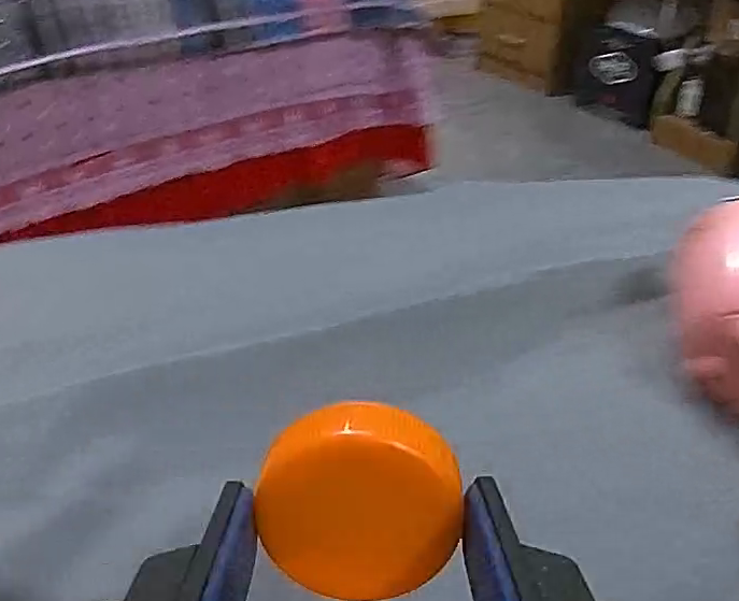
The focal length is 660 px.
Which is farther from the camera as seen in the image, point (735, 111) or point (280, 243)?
point (735, 111)

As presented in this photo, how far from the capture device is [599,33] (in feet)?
6.723

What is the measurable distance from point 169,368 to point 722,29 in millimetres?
1979

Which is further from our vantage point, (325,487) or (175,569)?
(325,487)

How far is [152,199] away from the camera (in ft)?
3.374

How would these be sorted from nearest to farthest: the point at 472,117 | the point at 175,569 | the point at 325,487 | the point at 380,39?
1. the point at 175,569
2. the point at 325,487
3. the point at 380,39
4. the point at 472,117

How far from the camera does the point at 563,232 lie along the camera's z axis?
0.341 meters

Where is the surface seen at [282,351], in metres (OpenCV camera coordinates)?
(-0.034, 0.019, 0.255)

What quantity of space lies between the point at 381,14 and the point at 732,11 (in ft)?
3.831

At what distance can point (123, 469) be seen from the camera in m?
0.204

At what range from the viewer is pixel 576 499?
0.213 metres

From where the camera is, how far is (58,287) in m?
0.287

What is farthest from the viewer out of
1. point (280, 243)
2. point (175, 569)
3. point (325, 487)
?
point (280, 243)

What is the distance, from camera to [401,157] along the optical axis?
1280mm

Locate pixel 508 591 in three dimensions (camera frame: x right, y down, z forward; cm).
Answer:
(1.9, 3.9, 8.2)

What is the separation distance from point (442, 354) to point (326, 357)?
4.7cm

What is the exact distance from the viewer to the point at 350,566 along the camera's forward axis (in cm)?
11.3

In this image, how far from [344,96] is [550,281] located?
36.49 inches

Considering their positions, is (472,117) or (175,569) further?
(472,117)

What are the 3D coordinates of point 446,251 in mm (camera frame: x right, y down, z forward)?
(37, -24, 319)

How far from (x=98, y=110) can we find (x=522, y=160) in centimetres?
117.4

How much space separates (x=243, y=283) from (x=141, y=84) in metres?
0.765

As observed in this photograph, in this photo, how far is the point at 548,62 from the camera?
86.51 inches
